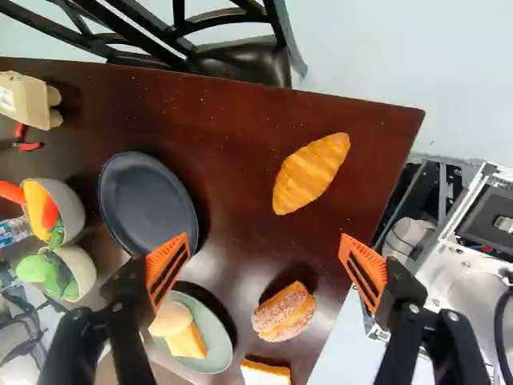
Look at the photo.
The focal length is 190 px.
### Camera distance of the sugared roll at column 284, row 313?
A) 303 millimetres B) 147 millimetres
A)

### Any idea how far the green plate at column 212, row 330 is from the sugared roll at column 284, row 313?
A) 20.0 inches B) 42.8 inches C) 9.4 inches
C)

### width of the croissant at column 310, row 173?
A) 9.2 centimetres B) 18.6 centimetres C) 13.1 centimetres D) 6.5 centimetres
D)

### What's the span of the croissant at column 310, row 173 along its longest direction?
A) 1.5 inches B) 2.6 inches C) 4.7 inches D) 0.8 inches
C)

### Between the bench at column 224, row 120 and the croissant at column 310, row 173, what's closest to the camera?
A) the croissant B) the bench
A)

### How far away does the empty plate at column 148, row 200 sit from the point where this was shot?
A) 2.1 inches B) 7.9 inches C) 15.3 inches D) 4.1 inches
C)

